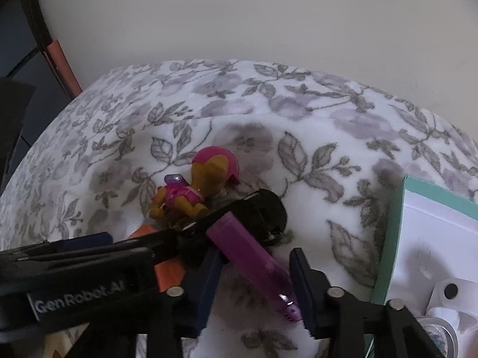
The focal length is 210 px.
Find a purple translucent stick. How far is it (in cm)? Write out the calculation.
Position in the image: (252, 256)
Endpoints: (248, 280), (272, 257)
Span in the image = √((272 − 248)² + (280 − 257)²) = 33 px
Real span ≈ 2.0 cm
Distance = focal length × real span / span in the image = 210 × 2.0 / 33 = 12.7 cm
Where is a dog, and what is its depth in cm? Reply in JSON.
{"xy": [194, 192], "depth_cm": 15.0}
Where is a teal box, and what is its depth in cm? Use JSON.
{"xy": [395, 229], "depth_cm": 11.1}
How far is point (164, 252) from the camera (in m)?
0.12
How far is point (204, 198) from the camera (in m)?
0.15
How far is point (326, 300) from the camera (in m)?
0.07
